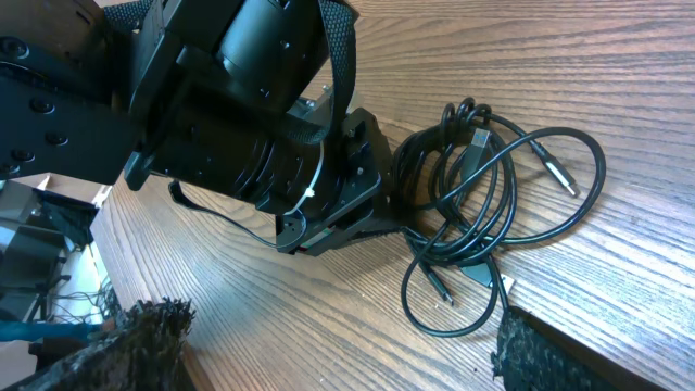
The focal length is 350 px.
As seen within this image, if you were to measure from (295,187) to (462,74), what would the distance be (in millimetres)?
214

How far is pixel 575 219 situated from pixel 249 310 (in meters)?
0.33

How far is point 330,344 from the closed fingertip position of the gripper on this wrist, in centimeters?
24.3

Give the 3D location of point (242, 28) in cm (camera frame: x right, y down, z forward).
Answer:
(-4.1, -6.6, 14.0)

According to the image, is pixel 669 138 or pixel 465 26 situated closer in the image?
pixel 669 138

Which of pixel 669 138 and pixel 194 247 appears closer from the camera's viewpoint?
pixel 669 138

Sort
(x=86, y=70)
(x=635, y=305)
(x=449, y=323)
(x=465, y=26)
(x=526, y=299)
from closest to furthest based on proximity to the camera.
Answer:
(x=86, y=70) < (x=635, y=305) < (x=526, y=299) < (x=449, y=323) < (x=465, y=26)

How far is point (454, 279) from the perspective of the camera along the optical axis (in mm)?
269

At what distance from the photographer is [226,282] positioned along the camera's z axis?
432 mm

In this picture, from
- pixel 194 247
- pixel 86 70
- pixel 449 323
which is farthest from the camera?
pixel 194 247

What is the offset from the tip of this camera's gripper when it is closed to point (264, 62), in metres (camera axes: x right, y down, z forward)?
(-0.033, -0.089, 0.051)

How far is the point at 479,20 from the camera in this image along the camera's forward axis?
13.18 inches

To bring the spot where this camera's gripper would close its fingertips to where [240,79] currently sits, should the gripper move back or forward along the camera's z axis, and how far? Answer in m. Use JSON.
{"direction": "forward", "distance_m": 0.054}

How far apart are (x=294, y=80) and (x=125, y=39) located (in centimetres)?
8.9

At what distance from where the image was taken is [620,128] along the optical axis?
235mm

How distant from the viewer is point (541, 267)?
23.6 centimetres

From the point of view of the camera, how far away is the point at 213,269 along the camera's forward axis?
0.46 meters

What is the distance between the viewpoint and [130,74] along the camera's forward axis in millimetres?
155

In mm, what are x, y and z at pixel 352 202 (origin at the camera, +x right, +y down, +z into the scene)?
(5, 5, 212)

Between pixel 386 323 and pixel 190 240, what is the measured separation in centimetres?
34.6

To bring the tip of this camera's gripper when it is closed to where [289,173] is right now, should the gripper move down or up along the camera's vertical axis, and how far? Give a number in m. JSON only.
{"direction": "up", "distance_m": 0.046}

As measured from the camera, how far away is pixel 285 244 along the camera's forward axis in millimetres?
251

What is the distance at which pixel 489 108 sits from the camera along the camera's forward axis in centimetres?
28.9

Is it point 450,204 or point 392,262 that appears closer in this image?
point 450,204

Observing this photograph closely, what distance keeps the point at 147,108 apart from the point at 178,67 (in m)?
0.02

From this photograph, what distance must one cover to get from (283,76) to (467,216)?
19.0 centimetres

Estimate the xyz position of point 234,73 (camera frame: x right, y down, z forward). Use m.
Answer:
(-0.047, -0.051, 0.148)
